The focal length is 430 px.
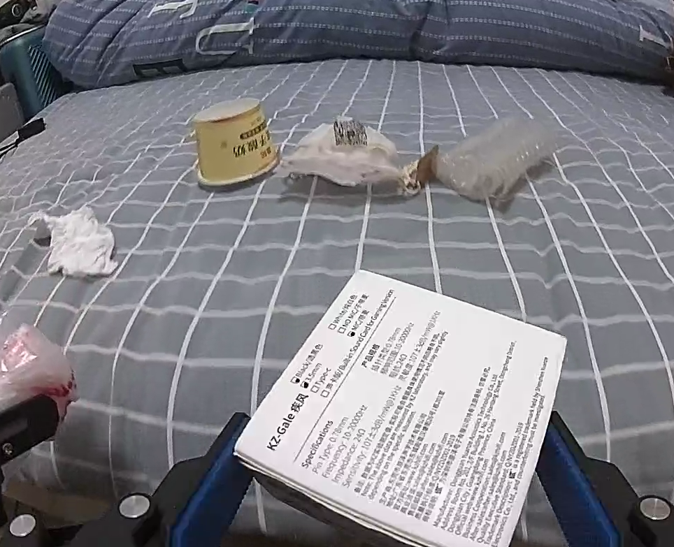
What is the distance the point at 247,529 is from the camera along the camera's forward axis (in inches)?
7.98

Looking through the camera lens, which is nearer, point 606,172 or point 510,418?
point 510,418

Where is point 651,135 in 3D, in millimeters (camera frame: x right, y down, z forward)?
(433, -209, 468)

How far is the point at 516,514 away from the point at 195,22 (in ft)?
3.450

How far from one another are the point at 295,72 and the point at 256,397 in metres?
0.738

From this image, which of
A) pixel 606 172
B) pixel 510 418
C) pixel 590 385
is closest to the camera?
pixel 510 418

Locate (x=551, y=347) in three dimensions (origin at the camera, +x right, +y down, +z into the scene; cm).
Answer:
(5.8, 2.0, 10.6)

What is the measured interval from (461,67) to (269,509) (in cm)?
85.0

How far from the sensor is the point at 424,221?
32.2 cm

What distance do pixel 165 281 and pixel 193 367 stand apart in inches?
3.62

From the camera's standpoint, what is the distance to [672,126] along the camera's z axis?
1.743 ft

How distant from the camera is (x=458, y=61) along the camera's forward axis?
802 millimetres

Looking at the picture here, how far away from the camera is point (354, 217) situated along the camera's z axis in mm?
333

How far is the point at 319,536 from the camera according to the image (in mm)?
195

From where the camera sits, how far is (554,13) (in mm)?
694

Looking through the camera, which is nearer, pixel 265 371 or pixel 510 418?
pixel 510 418

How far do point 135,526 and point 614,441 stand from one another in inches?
8.69

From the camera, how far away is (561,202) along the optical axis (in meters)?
0.337

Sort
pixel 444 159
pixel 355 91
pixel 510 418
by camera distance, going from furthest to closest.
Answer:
pixel 355 91 → pixel 444 159 → pixel 510 418

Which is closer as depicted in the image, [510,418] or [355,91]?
[510,418]

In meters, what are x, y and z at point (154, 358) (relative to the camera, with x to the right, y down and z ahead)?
(-0.109, 0.048, 0.236)

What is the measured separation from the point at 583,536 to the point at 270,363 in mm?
178

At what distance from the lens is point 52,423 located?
150 millimetres
